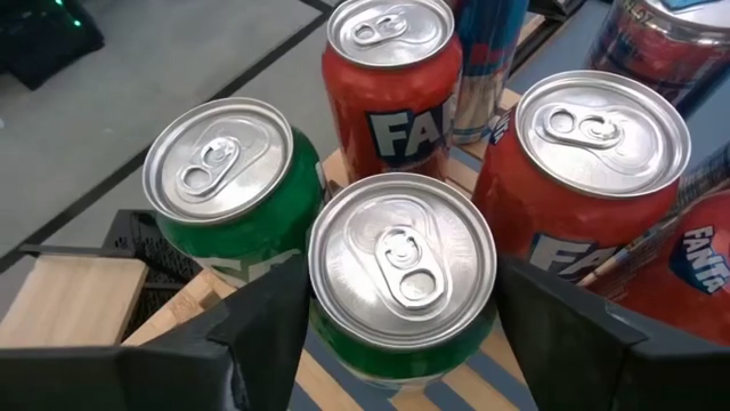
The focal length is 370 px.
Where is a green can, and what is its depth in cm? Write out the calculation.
Location: (234, 177)
Edge pixels: (160, 228), (313, 146)
Apparent size = sqrt((313 - 160)^2 + (228 - 146)^2) = 174 px
Actual size ≈ 5.9 cm
Depth = focal length * actual size / apparent size = 370 * 5.9 / 174 = 12.5 cm
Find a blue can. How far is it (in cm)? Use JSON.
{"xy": [477, 113], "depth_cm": 24.7}
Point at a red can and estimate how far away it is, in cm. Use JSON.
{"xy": [586, 159], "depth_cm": 11.2}
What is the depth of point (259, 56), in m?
1.57
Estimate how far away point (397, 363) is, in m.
0.10
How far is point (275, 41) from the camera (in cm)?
161.0
